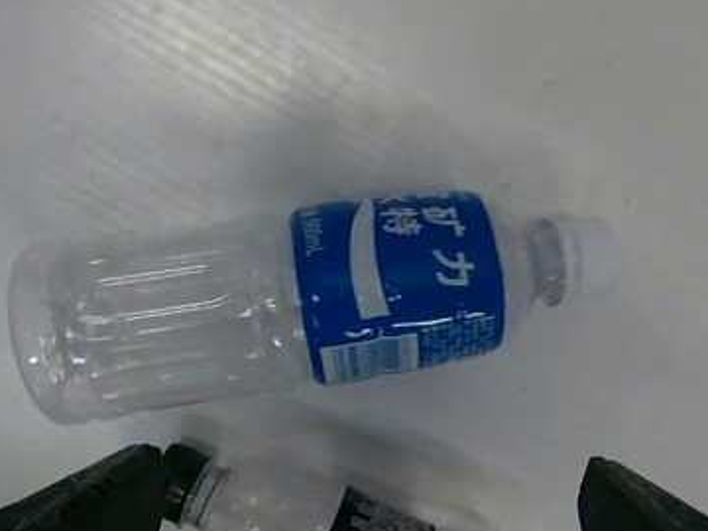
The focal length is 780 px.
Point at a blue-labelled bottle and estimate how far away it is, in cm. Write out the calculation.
Position in the image: (347, 292)
Edges: (12, 339), (612, 255)
Apparent span = √((612 − 12)² + (339 − 255)²) = 606 px
True span ≈ 20.4 cm
Depth = focal length × true span / apparent span = 780 × 20.4 / 606 = 26.3 cm
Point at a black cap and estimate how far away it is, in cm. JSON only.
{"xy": [185, 461], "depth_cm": 30.7}
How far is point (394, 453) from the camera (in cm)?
33.7
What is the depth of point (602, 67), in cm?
29.6
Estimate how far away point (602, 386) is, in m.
0.339
